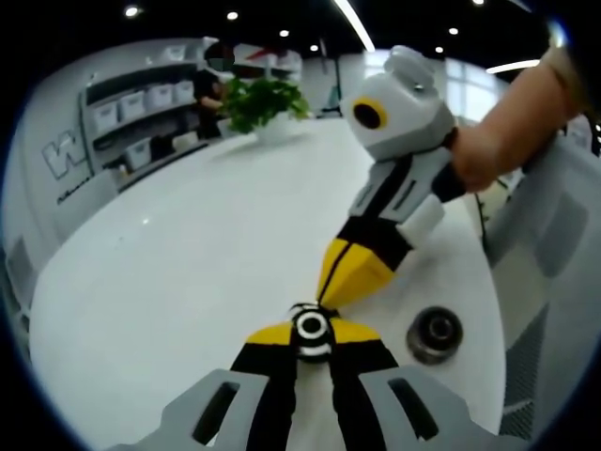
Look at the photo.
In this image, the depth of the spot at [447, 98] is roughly 292.0 centimetres.
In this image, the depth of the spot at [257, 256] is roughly 20.9 centimetres.
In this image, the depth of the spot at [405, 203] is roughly 10.9 centimetres.
